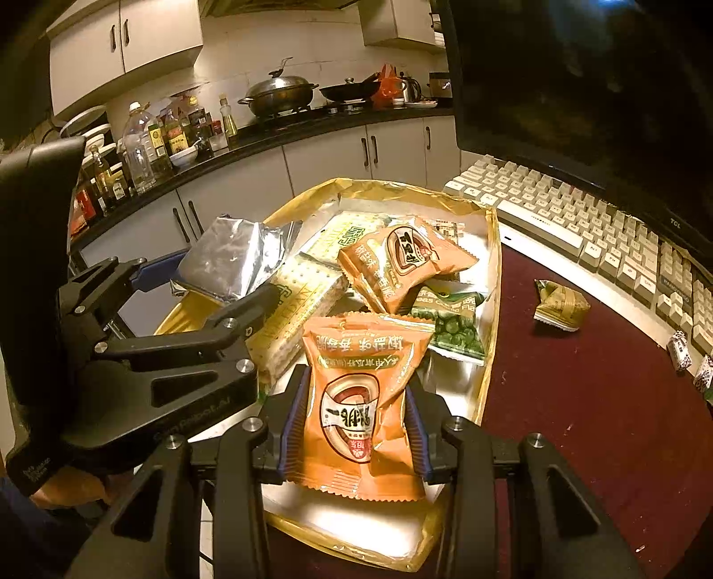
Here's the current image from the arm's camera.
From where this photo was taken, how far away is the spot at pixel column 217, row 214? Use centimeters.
The spot at pixel column 217, row 214 sits about 79.6 cm away.
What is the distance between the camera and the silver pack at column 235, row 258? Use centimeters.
Somewhere near 15.4 cm.
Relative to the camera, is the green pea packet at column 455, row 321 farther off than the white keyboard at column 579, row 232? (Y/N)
N
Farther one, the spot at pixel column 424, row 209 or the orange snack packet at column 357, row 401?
The spot at pixel column 424, row 209 is farther.
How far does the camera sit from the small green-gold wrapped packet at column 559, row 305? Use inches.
Somewhere near 6.2 in.
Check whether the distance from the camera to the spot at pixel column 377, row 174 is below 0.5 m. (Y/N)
N
